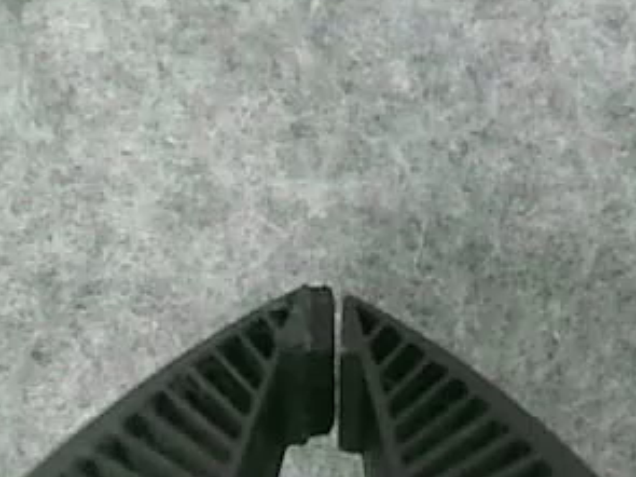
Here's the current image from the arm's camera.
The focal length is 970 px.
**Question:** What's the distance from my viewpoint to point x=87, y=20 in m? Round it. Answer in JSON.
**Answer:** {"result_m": 0.15}

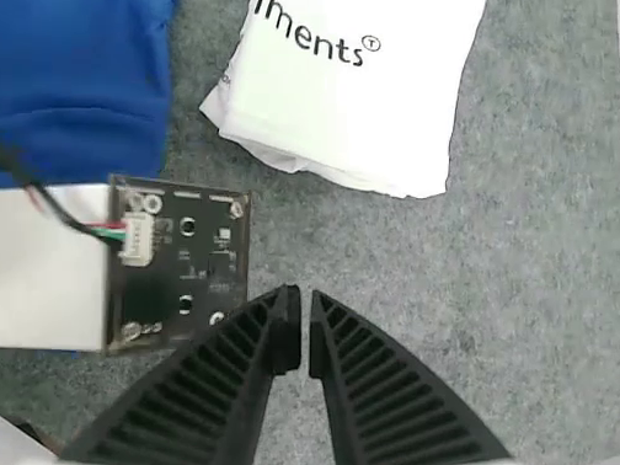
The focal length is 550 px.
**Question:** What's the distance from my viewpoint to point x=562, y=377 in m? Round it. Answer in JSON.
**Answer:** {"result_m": 0.42}

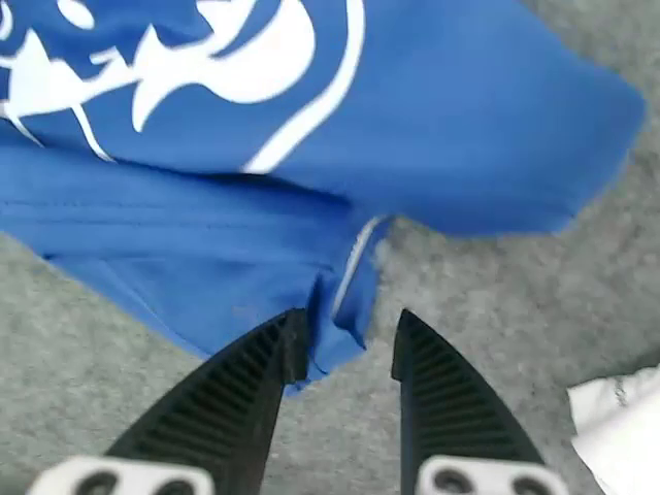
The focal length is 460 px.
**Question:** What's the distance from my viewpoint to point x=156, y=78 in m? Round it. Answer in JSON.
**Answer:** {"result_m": 0.15}

